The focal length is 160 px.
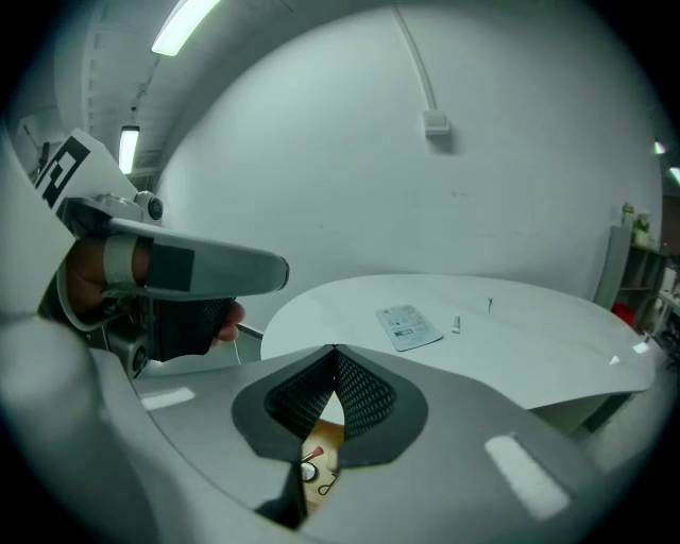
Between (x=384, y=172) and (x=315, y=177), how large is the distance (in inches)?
12.14

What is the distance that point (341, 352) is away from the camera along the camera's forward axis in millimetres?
93

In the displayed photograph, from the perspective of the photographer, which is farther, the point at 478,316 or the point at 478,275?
the point at 478,275

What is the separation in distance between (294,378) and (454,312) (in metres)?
0.44

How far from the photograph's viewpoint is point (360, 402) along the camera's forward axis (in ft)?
0.24

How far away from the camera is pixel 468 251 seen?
0.52 meters

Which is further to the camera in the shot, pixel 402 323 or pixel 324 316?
pixel 324 316

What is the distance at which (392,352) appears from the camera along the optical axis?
0.29 metres

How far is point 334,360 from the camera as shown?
9.8 centimetres

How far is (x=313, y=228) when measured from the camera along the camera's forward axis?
759mm

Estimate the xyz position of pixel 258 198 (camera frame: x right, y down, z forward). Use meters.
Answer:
(-0.464, -0.412, 0.837)

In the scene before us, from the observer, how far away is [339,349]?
0.318 ft

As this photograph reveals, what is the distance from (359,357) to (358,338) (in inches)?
10.93

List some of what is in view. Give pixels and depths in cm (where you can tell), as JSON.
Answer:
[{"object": "pin", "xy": [491, 305]}, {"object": "drawer", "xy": [320, 466]}, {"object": "tube", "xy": [457, 321], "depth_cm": 32.4}, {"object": "packet", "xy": [408, 323], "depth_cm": 35.8}]

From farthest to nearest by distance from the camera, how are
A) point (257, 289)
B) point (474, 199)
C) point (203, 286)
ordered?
1. point (474, 199)
2. point (257, 289)
3. point (203, 286)

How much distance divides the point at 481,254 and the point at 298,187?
0.85m

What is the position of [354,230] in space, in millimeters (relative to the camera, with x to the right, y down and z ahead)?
(69, -168, 682)

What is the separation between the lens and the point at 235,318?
100mm
